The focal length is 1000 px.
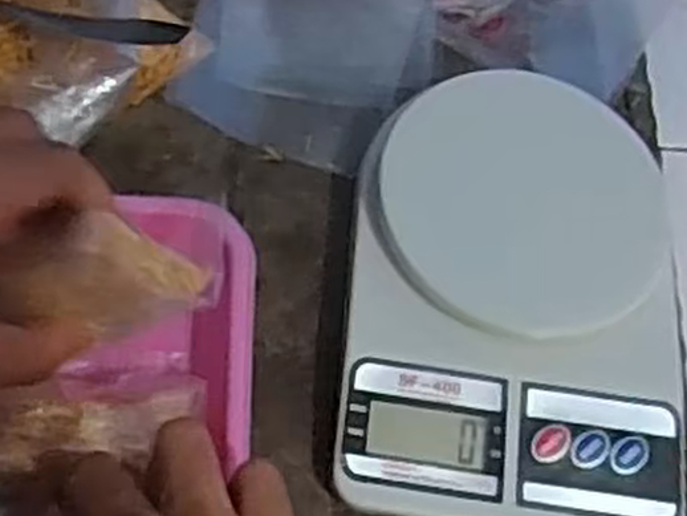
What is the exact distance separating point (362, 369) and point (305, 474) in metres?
0.04

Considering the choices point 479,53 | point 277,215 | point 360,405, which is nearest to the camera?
point 360,405

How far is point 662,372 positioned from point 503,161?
0.10m

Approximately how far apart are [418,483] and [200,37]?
0.691 feet

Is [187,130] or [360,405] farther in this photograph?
[187,130]

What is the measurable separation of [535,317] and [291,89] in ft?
0.47

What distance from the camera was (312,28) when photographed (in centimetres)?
45.7

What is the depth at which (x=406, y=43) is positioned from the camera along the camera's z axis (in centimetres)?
45.9

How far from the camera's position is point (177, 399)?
362 mm

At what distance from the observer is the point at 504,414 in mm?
389

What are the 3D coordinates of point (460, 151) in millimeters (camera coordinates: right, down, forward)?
(47, -43, 412)

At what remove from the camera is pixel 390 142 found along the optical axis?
1.342 feet

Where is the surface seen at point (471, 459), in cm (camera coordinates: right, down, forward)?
(4.6, 7.3, 38.4)

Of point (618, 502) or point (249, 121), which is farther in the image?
point (249, 121)

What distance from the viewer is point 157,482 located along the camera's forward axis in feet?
0.98

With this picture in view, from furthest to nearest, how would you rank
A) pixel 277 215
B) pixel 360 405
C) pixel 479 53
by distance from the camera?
pixel 479 53
pixel 277 215
pixel 360 405

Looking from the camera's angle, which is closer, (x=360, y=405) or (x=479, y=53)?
(x=360, y=405)

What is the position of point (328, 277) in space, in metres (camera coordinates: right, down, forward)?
(-0.007, 0.008, 0.420)

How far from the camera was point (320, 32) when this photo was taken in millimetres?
457

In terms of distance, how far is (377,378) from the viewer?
0.39m

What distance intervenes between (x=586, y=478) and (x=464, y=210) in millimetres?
108

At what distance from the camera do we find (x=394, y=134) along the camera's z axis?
40.9cm

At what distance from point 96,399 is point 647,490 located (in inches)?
7.94
